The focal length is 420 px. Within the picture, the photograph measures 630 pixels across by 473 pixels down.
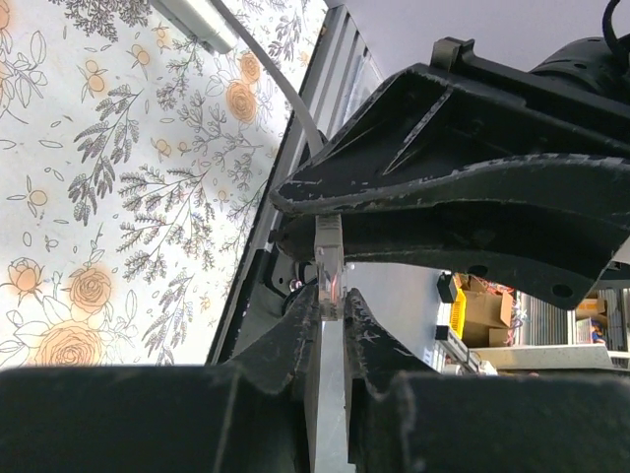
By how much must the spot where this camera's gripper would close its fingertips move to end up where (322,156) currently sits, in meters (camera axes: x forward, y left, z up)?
(0.000, 0.003, 0.048)

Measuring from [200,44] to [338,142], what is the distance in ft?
0.92

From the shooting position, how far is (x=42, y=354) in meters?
0.26

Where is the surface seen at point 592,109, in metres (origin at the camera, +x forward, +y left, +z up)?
(0.141, -0.096, 0.044)

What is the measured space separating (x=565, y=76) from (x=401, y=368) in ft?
0.54

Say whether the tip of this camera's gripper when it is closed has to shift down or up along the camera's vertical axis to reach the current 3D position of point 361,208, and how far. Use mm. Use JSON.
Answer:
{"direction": "up", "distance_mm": 29}

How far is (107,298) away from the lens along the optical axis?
292 mm

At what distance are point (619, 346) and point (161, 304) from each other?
12.333ft

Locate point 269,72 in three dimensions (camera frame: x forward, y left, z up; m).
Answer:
(0.429, 0.046, 0.165)

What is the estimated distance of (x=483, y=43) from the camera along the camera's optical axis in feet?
1.92

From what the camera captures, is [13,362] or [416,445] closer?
[416,445]

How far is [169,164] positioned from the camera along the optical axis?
340 millimetres

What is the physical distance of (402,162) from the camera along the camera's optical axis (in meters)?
0.14

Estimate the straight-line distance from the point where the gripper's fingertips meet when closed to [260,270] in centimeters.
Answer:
26.9

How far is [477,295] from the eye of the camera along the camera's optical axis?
3.12 meters

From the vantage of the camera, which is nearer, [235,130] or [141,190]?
[141,190]

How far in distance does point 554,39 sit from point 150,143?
535 millimetres

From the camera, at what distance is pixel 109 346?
29.1 centimetres

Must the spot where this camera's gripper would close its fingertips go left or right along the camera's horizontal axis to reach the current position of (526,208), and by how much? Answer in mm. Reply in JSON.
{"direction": "right", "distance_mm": 79}

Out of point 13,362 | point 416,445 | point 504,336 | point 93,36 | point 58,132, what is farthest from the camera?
point 504,336

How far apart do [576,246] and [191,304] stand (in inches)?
11.10

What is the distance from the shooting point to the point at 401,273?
696mm

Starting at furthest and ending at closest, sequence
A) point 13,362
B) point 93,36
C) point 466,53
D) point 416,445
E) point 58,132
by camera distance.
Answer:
point 93,36, point 58,132, point 13,362, point 466,53, point 416,445

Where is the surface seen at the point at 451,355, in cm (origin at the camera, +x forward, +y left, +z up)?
(85.3, -28.1, -24.4)

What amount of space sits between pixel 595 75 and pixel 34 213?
30.7cm

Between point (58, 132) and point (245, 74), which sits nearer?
point (58, 132)

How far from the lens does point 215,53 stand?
38.7cm
